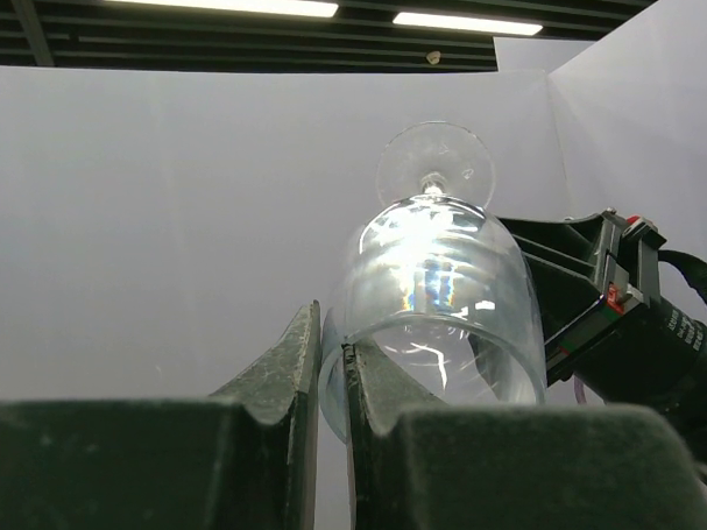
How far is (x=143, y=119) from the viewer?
2.209 feet

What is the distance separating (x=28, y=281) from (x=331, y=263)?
1.428 ft

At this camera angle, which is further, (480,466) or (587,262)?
(587,262)

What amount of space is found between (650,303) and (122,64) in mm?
3088

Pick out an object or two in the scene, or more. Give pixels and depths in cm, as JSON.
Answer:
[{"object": "dark slatted ceiling", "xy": [324, 42], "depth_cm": 284.1}]

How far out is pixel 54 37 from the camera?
2.268 metres

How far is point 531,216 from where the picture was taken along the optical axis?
95.3 centimetres

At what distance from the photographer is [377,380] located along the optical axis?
9.0 centimetres

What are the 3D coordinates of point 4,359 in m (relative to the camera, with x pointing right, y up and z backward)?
(-0.446, -0.121, -0.560)

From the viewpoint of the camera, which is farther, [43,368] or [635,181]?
[635,181]

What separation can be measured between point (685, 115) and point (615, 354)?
75.7 centimetres

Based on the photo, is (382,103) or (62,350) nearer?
(62,350)

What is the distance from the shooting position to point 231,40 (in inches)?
103.65

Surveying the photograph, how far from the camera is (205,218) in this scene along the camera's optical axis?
695mm

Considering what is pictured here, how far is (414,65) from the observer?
3221 millimetres

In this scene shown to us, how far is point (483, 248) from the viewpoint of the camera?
0.488 feet

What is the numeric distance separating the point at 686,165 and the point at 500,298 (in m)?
0.832

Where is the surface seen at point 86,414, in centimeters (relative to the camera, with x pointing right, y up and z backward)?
(-2.0, -1.1, -3.3)
